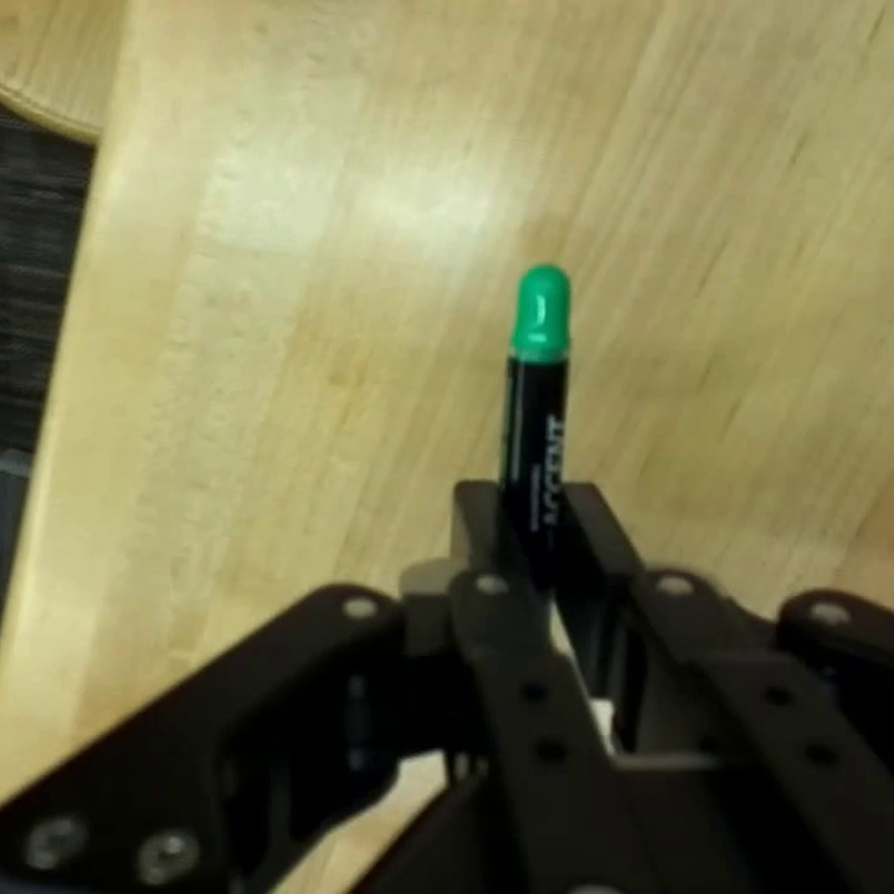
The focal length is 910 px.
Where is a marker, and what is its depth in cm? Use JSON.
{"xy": [537, 361], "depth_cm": 15.6}
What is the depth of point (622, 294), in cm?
19.2
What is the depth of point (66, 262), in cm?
127.1
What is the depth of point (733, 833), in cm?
8.5
